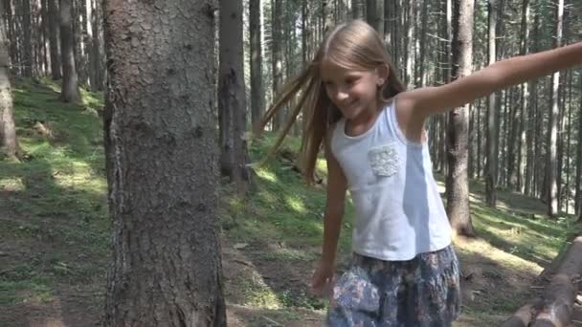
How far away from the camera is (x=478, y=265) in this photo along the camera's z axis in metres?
8.58

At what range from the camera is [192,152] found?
8.73 ft

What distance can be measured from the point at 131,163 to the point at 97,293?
2641mm

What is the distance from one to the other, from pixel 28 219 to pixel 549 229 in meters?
12.9

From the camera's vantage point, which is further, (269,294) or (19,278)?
(269,294)

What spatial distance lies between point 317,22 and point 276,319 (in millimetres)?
33957

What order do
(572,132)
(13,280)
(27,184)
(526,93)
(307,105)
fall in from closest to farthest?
1. (307,105)
2. (13,280)
3. (27,184)
4. (526,93)
5. (572,132)

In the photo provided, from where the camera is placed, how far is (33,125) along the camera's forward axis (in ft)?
39.4

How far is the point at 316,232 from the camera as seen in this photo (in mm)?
8953

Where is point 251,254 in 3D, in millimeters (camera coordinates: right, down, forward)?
(-529, 1217, 7336)

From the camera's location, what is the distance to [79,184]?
340 inches

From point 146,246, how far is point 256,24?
1691 centimetres

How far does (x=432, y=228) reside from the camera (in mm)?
2193

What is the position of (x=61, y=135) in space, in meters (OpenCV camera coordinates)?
(-4.99, -0.61, 11.99)

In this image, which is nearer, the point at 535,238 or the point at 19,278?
the point at 19,278

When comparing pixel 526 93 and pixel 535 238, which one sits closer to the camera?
pixel 535 238

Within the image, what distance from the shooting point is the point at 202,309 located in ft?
9.10

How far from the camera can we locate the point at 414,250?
7.06 feet

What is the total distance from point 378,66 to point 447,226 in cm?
72

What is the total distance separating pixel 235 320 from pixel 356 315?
7.22ft

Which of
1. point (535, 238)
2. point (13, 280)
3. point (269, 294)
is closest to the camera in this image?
point (13, 280)

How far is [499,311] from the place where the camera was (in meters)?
7.01

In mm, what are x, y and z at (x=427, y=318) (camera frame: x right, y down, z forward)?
(546, 623, 2207)
